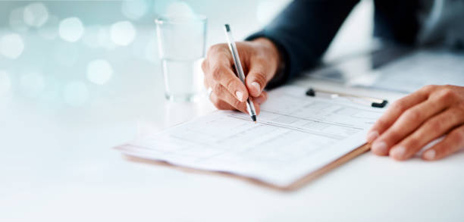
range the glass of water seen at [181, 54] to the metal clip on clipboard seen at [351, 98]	10.0 inches.
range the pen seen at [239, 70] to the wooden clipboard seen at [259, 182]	9.0 inches.
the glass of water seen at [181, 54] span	4.9 inches.
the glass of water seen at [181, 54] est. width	2.5 inches.
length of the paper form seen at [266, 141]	11.6 inches.
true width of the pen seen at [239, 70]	0.3 inches.
